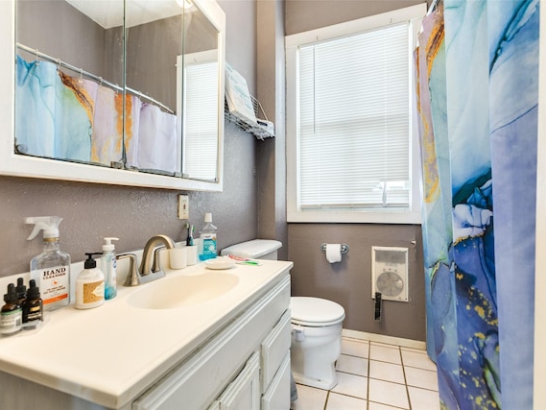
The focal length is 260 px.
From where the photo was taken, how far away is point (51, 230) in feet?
2.19

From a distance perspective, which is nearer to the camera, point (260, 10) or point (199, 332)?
point (199, 332)

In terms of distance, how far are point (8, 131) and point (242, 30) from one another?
1.68 metres

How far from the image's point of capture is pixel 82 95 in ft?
2.61

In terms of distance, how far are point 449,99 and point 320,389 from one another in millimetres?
1623

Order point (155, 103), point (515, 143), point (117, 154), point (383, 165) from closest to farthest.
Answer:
point (515, 143) < point (117, 154) < point (155, 103) < point (383, 165)

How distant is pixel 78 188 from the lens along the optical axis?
2.57 feet

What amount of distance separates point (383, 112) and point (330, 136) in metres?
0.43

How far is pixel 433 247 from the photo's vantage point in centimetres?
129

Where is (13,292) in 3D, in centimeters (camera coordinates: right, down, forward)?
(-55, 19, 55)

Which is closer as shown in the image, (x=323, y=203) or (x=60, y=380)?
(x=60, y=380)

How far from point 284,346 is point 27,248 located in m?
0.97

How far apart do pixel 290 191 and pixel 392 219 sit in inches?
32.9

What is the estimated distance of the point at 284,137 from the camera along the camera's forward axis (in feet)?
7.32

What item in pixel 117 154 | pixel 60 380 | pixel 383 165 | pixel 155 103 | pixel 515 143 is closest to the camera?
pixel 60 380

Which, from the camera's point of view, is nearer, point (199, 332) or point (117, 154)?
point (199, 332)

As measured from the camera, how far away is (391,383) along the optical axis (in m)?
1.59

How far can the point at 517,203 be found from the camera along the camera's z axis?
0.56m

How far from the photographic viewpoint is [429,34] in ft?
3.67

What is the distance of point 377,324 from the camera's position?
2040 mm

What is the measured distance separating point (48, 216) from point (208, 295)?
0.58m

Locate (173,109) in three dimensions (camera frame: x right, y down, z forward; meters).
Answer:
(-0.45, -0.43, 1.17)

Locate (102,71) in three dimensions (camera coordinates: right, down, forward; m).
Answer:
(-0.57, -0.45, 0.86)
